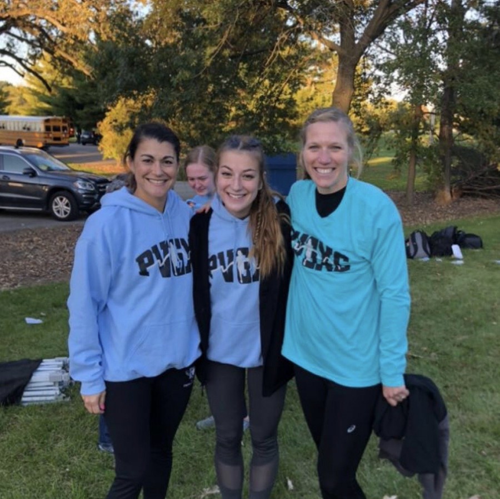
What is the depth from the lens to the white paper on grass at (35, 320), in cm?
573.8
